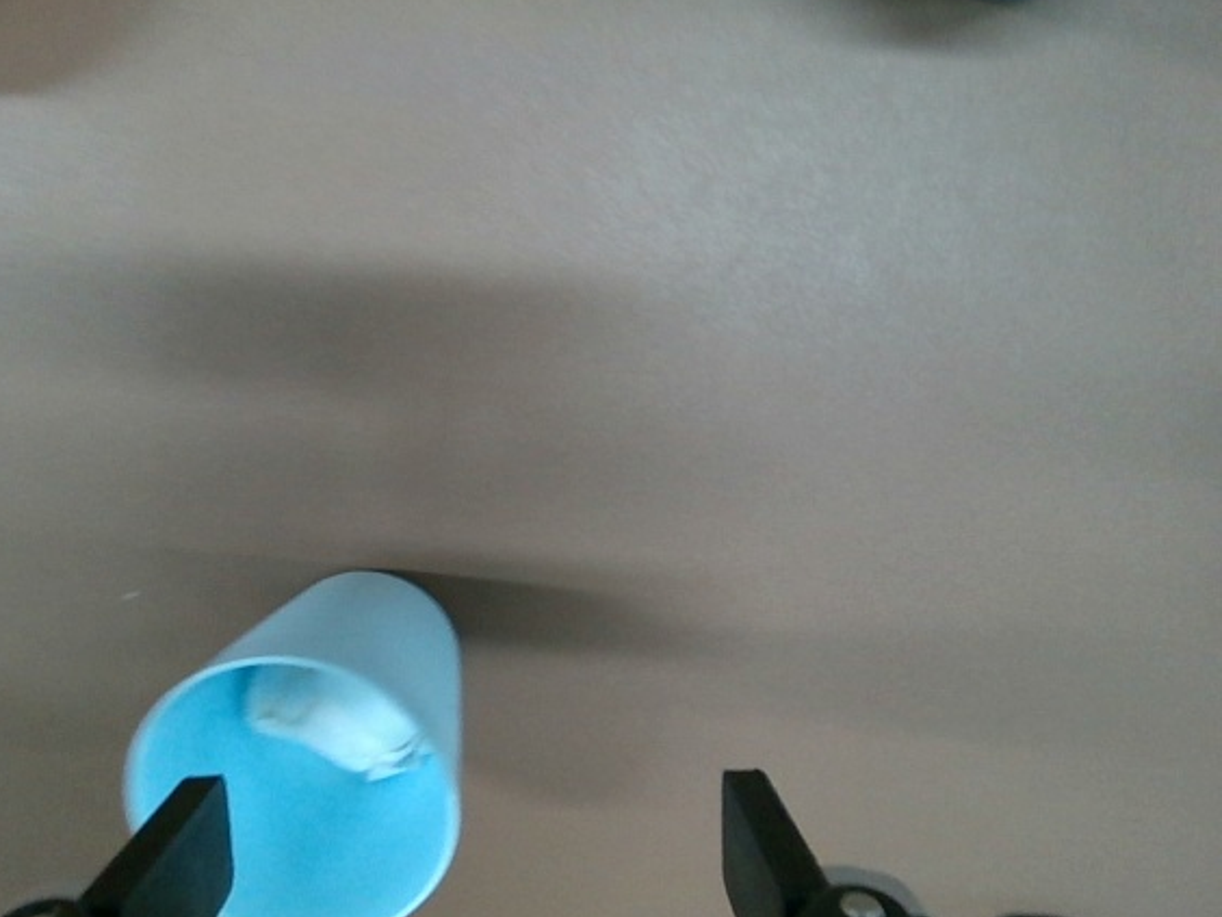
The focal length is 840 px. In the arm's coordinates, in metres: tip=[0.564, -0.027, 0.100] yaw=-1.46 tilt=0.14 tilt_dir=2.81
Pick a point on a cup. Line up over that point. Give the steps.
Cup: pixel (317, 761)
Spot straight below the gripper: (515, 592)
Error right in the picture ≈ -0.058 m
Error up in the picture ≈ -0.046 m
Picture right, in the arm's axes = (cos(yaw), sin(yaw)) = (cos(-1.46), sin(-1.46)) = (0.111, -0.994)
Picture up, in the arm's axes = (-sin(yaw), cos(yaw)) = (0.994, 0.111)
Move = error right · picture right + error up · picture up = -0.058 · (0.111, -0.994) + (-0.046) · (0.994, 0.111) = (-0.052, 0.053) m
Goal = tip + move = (0.564, -0.027) + (-0.052, 0.053) = (0.512, 0.026) m
Distance to move = √((-0.052)² + 0.053²) = 0.074 m
Lined up already (within 0.02 m)? 0.074 ≥ 0.02, so no
